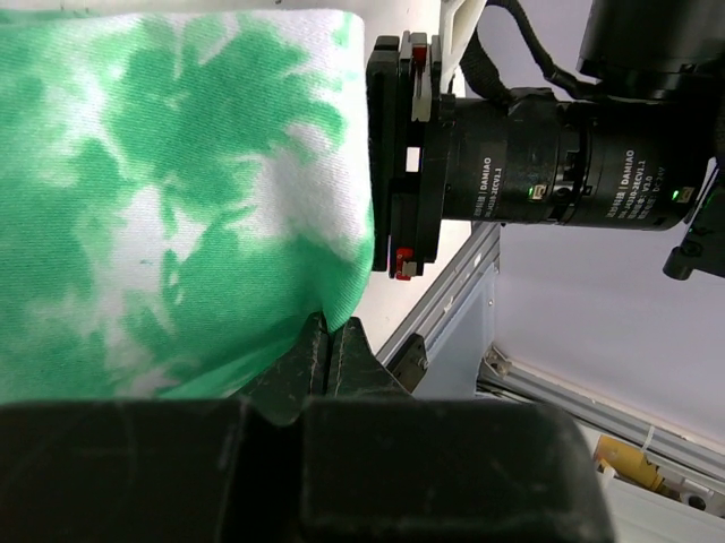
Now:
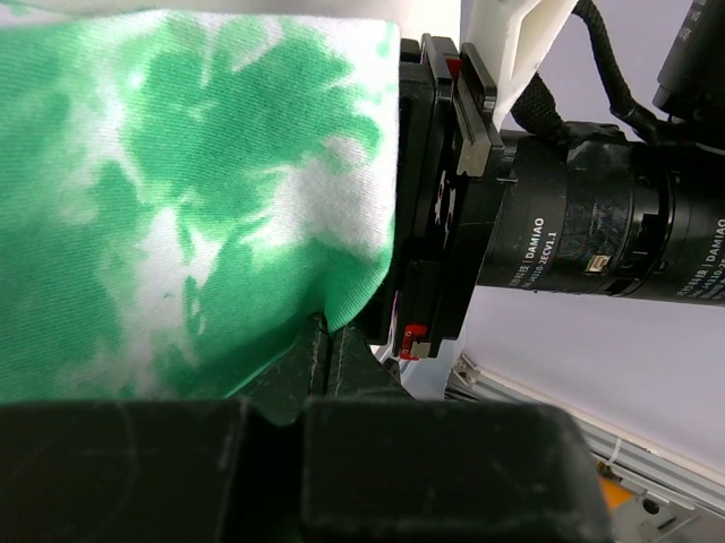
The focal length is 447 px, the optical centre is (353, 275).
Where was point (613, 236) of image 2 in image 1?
[546, 170]
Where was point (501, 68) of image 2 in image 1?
[443, 47]
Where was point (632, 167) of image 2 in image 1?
[560, 117]
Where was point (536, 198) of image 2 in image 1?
[484, 143]
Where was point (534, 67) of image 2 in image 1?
[464, 45]
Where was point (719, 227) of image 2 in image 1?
[628, 157]
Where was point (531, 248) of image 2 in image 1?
[483, 181]
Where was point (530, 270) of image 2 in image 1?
[487, 200]
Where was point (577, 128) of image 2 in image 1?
[518, 92]
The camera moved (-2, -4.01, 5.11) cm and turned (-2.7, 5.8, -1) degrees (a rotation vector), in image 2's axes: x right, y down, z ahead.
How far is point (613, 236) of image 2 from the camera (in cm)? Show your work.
In image 1: (546, 170)
Lens distortion: small
Without the rotation = (546, 170) rotated by (2.7, -5.8, 1) degrees = (498, 155)
Parallax in x = 498 - 613 = -115 px
Pixels from centre = 498 - 353 = 145 px
Depth = (focal length * move right - pixels from centre * move ahead) / parallax = (447 * (-2) - 145 * 5.11) / (-115) = (-894 - 740.95) / (-115) = -1634.95 / (-115) = 14.2 cm
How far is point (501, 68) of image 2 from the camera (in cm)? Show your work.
In image 1: (443, 47)
Lens distortion: small
Without the rotation = (443, 47) rotated by (2.7, -5.8, 1) degrees = (403, 25)
Parallax in x = 403 - 501 = -98 px
Pixels from centre = 403 - 353 = 50 px
Depth = (focal length * move right - pixels from centre * move ahead) / parallax = (447 * (-2) - 50 * 5.11) / (-98) = (-894 - 255.5) / (-98) = -1149.5 / (-98) = 11.7 cm
